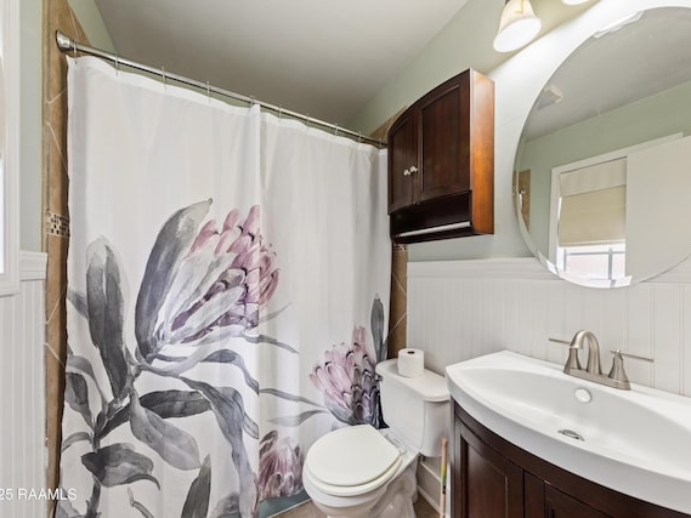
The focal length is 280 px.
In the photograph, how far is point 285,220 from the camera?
147 cm

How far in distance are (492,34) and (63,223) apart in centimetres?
189

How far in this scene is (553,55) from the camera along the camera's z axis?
100 cm

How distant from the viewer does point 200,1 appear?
1353mm

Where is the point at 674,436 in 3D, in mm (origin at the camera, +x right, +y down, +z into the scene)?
(729, 393, 595)

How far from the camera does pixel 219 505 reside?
127 centimetres

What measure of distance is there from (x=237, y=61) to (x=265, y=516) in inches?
99.3

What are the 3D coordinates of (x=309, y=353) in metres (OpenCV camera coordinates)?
(-0.19, 0.50, 1.50)

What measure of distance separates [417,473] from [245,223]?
5.24 ft

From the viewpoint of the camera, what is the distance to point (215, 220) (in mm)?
1292

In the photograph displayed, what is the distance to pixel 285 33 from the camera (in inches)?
59.8

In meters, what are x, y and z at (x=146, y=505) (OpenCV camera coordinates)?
(-0.78, 0.97, 1.15)

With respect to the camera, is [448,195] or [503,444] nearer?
[503,444]

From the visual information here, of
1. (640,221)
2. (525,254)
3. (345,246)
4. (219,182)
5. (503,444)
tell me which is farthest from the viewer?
(345,246)

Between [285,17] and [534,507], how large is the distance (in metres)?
2.03

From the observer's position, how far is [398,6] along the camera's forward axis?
132 cm

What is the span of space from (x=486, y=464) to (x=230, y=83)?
2.42 meters

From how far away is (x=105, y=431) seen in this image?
1103mm

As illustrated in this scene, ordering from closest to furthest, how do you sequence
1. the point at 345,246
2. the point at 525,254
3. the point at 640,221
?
the point at 640,221
the point at 525,254
the point at 345,246

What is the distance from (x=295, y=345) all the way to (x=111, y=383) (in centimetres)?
72

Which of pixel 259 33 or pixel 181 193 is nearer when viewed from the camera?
pixel 181 193

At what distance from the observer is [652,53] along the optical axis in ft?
2.57
